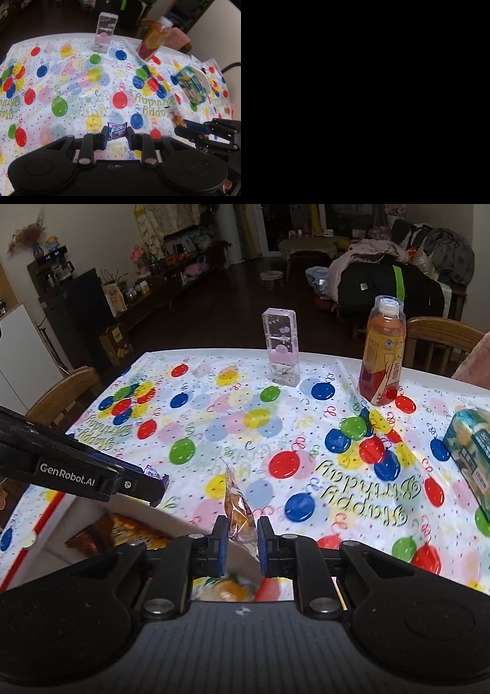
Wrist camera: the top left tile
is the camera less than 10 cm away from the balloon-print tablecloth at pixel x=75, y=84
nope

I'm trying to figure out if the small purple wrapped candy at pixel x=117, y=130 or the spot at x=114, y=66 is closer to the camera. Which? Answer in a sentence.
When the small purple wrapped candy at pixel x=117, y=130 and the spot at x=114, y=66 are compared by distance to the camera, the closer is the small purple wrapped candy at pixel x=117, y=130.

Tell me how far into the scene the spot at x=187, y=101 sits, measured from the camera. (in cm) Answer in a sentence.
The z-distance from the camera to the spot at x=187, y=101 is 39.9 cm.

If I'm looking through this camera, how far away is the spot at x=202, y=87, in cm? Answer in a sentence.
The spot at x=202, y=87 lies at roughly 34.7 cm from the camera.

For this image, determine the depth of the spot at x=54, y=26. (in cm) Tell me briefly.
The depth of the spot at x=54, y=26 is 128.1 cm.

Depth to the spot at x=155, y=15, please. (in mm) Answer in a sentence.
The spot at x=155, y=15 lies at roughly 1513 mm from the camera.

